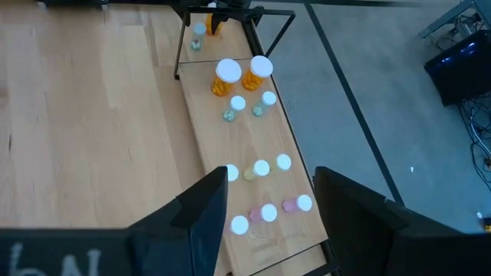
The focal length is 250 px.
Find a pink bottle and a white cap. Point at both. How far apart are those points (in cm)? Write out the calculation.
Pink bottle: pixel (295, 204), depth ≈ 44.0 cm
White cap: pixel (229, 71), depth ≈ 44.0 cm
Gap across the image ≈ 26.4 cm
Depth gap = 44.0 − 44.0 = 0.0 cm
Straight-line distance = √(gap across the image² + depth gap²) = √(26.4² + 0.0²) = 26.4 cm
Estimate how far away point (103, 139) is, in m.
0.434
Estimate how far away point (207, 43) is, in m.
0.581
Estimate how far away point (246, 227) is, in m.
0.401
